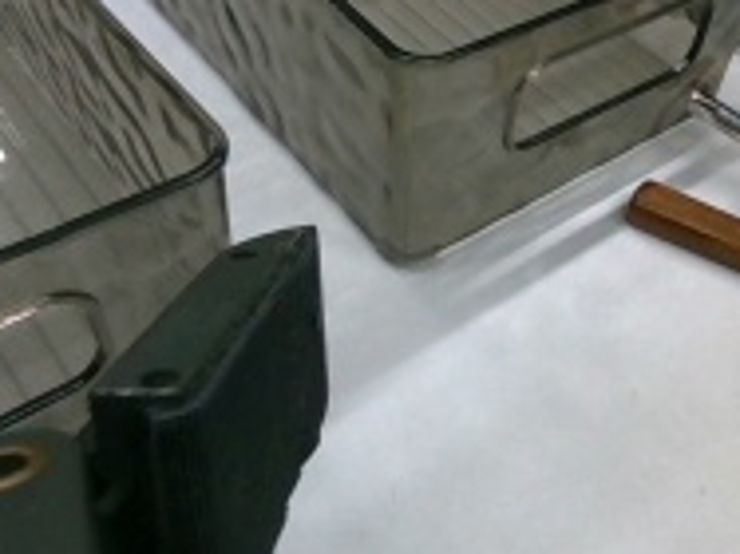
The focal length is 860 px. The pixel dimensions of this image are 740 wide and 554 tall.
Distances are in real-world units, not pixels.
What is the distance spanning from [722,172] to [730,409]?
98 mm

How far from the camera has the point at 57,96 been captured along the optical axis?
0.285 m

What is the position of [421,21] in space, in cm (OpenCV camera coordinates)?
(2.1, -10.0, 33.1)

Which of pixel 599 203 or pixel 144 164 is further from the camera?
pixel 599 203

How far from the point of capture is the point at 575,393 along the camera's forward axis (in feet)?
0.748

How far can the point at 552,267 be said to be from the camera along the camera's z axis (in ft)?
0.840

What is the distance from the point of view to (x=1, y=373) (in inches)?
9.09

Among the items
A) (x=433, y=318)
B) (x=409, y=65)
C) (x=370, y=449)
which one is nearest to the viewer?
(x=409, y=65)

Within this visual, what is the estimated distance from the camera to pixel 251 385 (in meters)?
0.080

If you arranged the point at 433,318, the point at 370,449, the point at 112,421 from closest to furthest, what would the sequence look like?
1. the point at 112,421
2. the point at 370,449
3. the point at 433,318

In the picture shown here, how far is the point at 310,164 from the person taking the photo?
0.892 feet

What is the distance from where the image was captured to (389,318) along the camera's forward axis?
0.802 feet

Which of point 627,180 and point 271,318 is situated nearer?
point 271,318

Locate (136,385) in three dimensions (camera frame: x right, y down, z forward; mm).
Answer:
(-18, 8, 72)

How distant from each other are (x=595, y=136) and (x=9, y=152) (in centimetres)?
18.1

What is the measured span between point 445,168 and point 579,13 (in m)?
0.054

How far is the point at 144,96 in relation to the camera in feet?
0.676

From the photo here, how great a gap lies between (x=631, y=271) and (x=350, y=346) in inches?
3.49

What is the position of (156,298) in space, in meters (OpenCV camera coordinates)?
(-0.043, 0.004, 0.190)

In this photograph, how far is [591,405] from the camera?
0.740 ft

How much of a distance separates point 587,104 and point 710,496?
132mm

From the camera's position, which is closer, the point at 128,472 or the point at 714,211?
the point at 128,472

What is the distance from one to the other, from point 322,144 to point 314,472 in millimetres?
96
